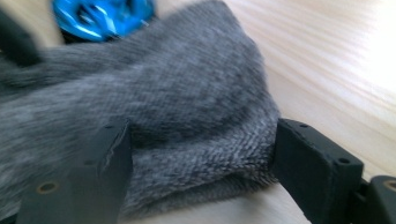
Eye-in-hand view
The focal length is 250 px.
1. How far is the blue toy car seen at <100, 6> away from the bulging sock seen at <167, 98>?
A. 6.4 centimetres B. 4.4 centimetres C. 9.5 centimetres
C
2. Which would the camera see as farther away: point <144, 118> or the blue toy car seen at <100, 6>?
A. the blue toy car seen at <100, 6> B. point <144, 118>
A
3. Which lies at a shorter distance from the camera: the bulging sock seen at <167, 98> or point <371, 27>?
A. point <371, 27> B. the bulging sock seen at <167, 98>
B
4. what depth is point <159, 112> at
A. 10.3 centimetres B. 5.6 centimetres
A
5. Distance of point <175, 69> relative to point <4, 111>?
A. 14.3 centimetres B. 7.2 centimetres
B
